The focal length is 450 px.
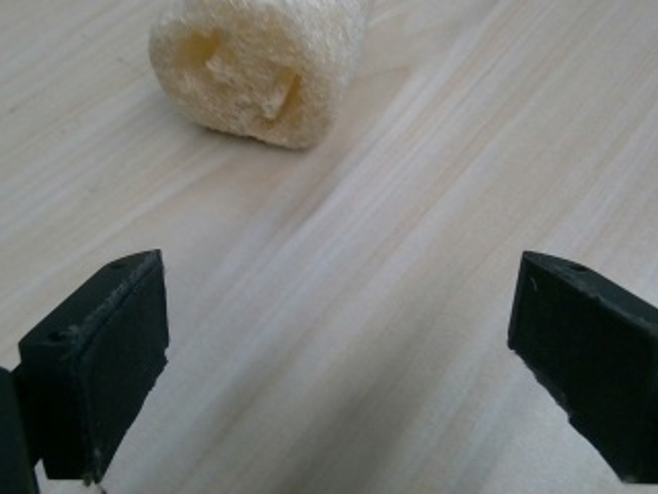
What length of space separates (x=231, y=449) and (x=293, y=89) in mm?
108

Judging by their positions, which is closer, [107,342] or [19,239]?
[107,342]

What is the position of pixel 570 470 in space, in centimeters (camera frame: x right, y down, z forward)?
(6.6, 6.1, 12.6)

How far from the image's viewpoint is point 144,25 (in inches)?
7.93

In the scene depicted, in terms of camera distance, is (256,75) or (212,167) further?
(212,167)

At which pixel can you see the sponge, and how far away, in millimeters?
(260, 64), 132 millimeters

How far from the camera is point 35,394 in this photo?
0.195 ft

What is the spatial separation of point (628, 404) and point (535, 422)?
68mm

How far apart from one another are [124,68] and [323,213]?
113 mm

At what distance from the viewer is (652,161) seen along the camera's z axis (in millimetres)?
178

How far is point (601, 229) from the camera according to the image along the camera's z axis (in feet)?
0.532

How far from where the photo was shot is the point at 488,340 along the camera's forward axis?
0.463ft

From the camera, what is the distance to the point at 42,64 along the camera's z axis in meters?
0.187

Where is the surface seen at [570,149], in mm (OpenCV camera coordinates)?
(93, -38, 179)

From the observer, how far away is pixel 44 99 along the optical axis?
0.177 meters

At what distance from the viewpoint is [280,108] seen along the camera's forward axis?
147 millimetres

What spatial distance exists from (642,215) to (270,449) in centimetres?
15.1

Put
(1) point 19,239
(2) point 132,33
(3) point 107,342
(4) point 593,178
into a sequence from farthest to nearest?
1. (2) point 132,33
2. (4) point 593,178
3. (1) point 19,239
4. (3) point 107,342
